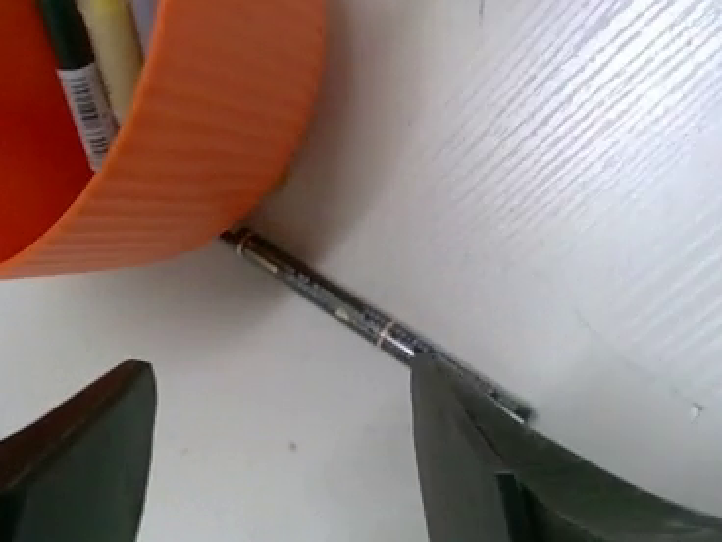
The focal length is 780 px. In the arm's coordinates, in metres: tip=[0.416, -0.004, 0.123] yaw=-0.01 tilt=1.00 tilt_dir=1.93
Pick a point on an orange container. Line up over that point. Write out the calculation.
Orange container: at (234, 61)
Spot straight below the gripper: (450, 344)
Offset right in the picture ≈ -0.028 m
Offset up in the picture ≈ 0.071 m
Picture right, in the arm's axes = (cos(yaw), sin(yaw)) = (cos(-0.01), sin(-0.01)) = (1.000, -0.010)
Picture up, in the arm's axes = (-sin(yaw), cos(yaw)) = (0.010, 1.000)
Move = offset right × picture right + offset up × picture up = -0.028 × (1.000, -0.010) + 0.071 × (0.010, 1.000) = (-0.027, 0.071) m
Target = tip + move = (0.416, -0.004) + (-0.027, 0.071) = (0.389, 0.067) m
Distance to move = √((-0.027)² + 0.071²) = 0.076 m
Lined up to begin with (within 0.02 m)? 0.076 ≥ 0.02, so no
